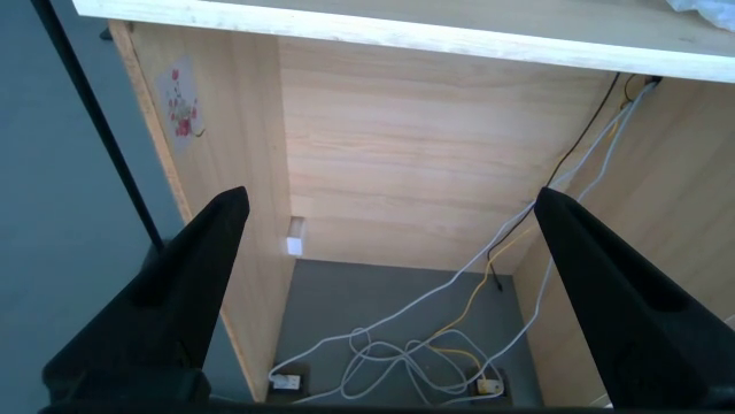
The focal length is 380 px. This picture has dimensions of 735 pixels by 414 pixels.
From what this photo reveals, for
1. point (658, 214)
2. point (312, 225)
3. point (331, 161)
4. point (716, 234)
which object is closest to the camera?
point (716, 234)

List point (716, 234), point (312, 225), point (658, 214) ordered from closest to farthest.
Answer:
point (716, 234), point (658, 214), point (312, 225)

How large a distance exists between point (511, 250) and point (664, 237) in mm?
520

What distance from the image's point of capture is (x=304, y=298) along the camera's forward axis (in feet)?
4.05

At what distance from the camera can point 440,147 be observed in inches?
38.64

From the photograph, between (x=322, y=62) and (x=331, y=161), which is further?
(x=331, y=161)

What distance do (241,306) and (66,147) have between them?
1.34 m

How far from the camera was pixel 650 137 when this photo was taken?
0.79 meters

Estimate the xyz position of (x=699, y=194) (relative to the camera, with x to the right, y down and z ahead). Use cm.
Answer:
(59.5, -3.8, 68.3)

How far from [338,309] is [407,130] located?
2.015 feet

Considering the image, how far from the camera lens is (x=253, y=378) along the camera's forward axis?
2.713 feet

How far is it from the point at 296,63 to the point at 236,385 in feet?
2.77

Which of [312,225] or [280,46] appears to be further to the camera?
[312,225]

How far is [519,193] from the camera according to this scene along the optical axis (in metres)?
1.09

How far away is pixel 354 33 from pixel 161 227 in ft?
4.21

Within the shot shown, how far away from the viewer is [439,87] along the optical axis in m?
0.87

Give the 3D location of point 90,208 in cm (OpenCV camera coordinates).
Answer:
(-100.0, -2.6, 136.5)

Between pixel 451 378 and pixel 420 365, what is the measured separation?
0.316 feet

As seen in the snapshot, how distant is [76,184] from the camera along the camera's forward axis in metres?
1.42

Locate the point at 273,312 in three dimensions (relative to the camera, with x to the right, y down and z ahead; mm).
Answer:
(-250, 257, 1017)

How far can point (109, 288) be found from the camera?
1.21 metres

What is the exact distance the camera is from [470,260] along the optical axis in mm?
1312

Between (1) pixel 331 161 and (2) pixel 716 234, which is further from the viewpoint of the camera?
(1) pixel 331 161
